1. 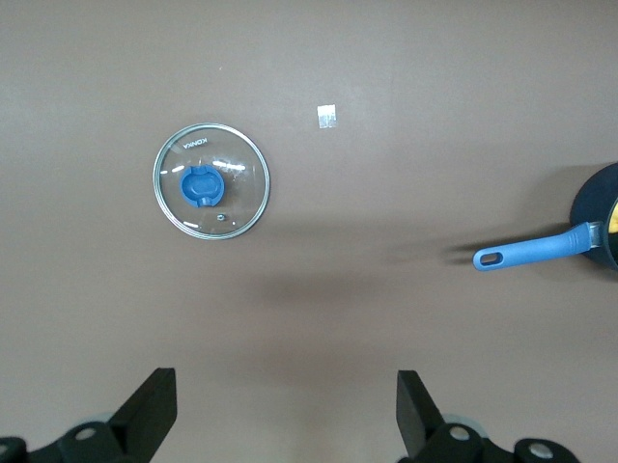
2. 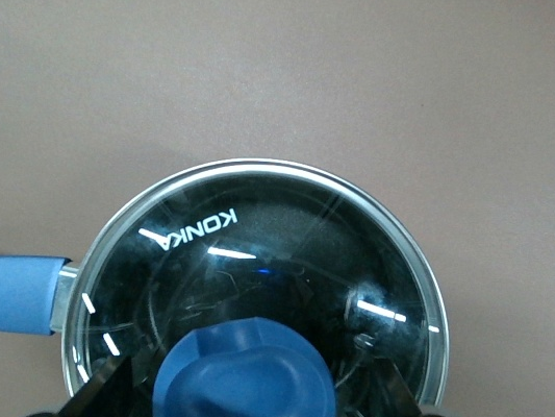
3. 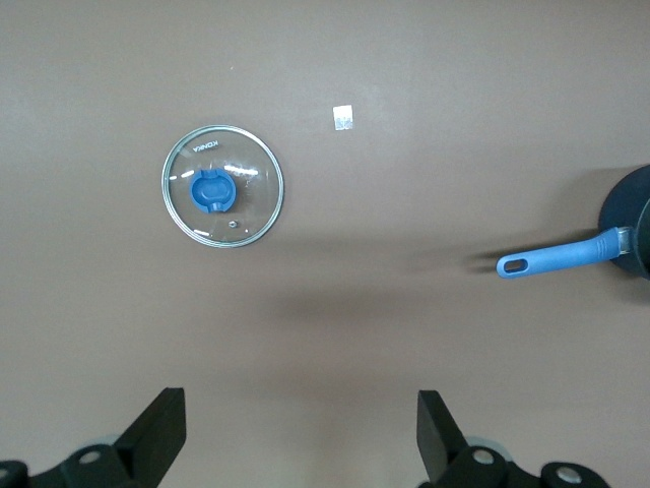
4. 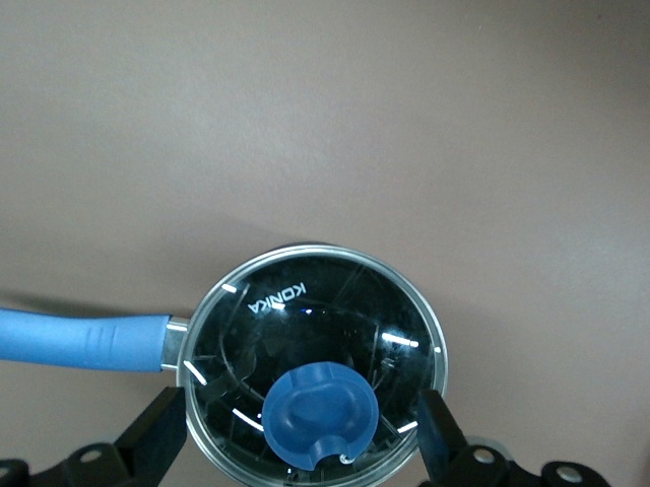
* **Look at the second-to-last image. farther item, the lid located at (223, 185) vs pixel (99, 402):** Pixel (99, 402).
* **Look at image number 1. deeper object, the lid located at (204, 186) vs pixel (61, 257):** Pixel (61, 257).
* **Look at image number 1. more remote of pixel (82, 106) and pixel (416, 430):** Pixel (82, 106).
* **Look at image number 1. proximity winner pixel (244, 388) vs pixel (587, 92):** Pixel (587, 92).
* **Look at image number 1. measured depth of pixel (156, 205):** 56.2 cm.
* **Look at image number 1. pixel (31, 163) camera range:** 55.4 cm.
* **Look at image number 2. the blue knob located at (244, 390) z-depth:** 13.2 cm.
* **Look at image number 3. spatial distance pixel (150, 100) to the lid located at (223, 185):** 16.6 cm.
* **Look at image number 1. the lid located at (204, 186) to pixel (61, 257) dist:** 28.1 cm.
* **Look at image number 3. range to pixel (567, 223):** 54.7 cm.
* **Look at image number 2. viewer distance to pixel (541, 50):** 25.8 cm.
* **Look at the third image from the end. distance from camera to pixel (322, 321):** 17.9 cm.
